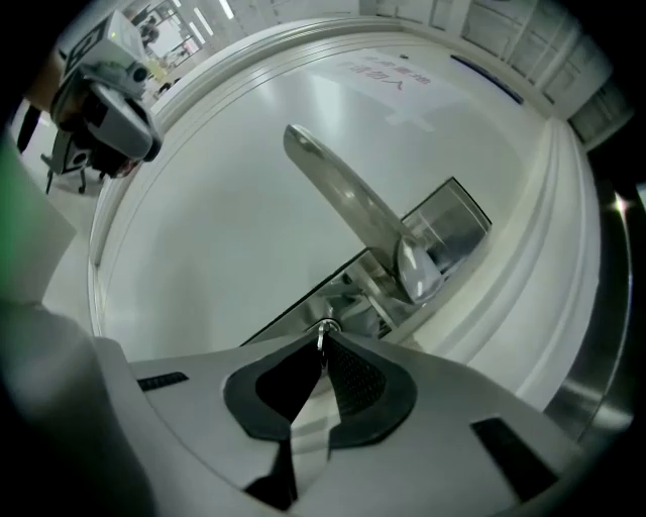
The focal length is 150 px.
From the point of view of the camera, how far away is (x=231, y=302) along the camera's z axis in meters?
0.151

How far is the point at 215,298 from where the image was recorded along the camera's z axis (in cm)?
15.5

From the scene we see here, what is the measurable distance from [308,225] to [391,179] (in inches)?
3.97

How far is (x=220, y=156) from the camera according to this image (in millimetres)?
188

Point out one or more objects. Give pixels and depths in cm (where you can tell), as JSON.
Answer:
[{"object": "handle", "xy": [348, 197], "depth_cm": 7.8}, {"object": "small metal key", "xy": [323, 330]}]

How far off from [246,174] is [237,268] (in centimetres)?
12.2

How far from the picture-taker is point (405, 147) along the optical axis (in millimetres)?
147

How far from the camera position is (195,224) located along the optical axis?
0.575 ft

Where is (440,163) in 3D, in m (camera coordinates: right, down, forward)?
(0.135, -0.111, 0.138)

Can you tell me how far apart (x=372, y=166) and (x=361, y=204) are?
110 millimetres

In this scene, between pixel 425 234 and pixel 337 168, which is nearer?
pixel 337 168

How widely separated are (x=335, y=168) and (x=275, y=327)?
0.466 feet

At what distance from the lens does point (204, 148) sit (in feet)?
0.657

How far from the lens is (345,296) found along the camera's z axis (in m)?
0.126

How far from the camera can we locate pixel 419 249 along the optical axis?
6.7 cm

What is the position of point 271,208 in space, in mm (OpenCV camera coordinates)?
(-61, -54, 160)

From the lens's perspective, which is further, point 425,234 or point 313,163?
point 425,234

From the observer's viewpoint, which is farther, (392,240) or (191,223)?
(191,223)
